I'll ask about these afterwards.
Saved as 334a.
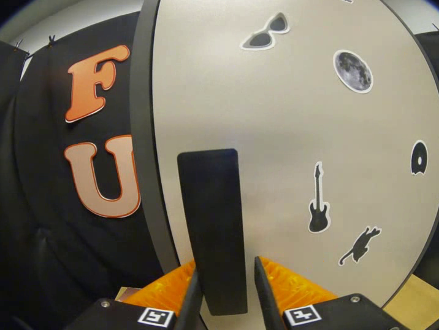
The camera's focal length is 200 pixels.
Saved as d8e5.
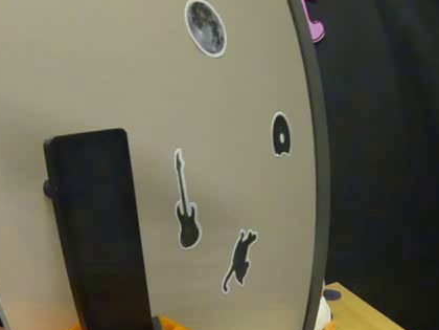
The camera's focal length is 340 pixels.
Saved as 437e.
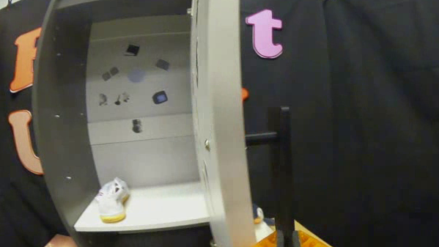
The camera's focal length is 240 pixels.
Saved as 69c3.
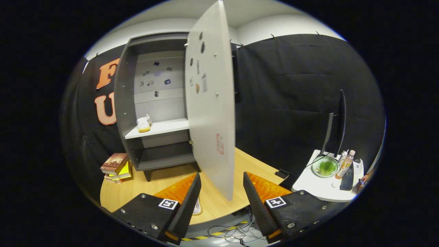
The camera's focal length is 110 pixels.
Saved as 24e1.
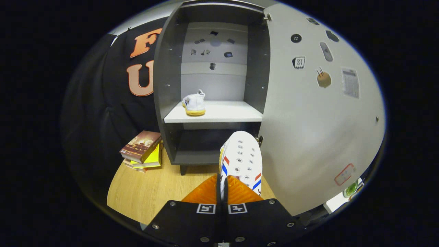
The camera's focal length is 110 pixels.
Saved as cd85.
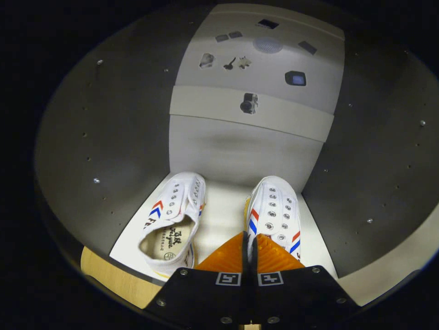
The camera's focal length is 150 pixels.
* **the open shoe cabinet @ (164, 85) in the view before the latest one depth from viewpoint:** 30.2 centimeters.
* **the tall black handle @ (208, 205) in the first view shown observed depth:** 10.2 centimeters.
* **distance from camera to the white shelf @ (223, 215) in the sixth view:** 25.7 centimeters.
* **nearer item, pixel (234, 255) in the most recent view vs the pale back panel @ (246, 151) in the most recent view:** Pixel (234, 255) in the most recent view.
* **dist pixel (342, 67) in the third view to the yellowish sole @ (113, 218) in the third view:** 117.9 centimeters.
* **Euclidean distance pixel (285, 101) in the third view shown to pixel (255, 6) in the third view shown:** 54.6 centimeters.
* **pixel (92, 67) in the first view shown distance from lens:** 53.6 centimeters.
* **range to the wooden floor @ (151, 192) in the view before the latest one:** 32.6 centimeters.
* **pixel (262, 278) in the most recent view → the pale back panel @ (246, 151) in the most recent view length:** 27.4 centimeters.
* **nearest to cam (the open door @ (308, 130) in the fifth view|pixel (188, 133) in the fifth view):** The open door @ (308, 130) in the fifth view.
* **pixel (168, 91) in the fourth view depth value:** 65.4 centimeters.
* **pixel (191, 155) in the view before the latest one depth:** 43.6 centimeters.
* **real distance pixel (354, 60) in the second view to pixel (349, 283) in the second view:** 86.7 centimeters.
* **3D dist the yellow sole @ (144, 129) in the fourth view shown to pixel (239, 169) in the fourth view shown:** 57.4 centimeters.
